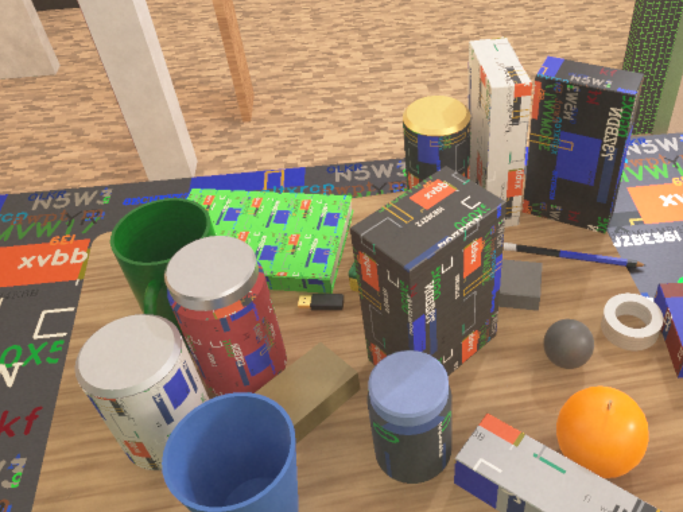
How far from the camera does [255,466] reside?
0.539 metres

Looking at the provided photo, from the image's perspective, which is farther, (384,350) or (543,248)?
(543,248)

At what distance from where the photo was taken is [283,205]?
0.748 meters

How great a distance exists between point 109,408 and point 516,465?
28.8 cm

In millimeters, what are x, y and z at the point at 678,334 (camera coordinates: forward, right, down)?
(560, 284, 67)

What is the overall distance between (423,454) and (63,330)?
0.378m

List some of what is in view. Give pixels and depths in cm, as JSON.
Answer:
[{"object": "box", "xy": [578, 142], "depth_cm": 63.7}, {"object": "cup", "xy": [236, 469], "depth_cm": 53.5}, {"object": "jar", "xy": [225, 314], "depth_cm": 52.6}]

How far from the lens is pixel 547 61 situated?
2.063 ft

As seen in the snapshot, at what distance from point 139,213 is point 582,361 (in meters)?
0.398

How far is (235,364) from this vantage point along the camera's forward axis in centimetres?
56.5

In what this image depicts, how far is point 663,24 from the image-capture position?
2.035m

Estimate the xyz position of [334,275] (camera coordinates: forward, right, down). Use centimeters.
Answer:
(69.5, -0.6, 1.9)

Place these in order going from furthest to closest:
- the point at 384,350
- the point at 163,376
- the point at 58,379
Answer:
the point at 58,379
the point at 384,350
the point at 163,376

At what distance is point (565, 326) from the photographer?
1.854ft

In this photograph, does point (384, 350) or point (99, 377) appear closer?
point (99, 377)

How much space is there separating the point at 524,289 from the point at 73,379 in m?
0.411

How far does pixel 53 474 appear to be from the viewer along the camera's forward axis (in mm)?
577

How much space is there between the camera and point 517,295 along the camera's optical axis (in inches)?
24.59
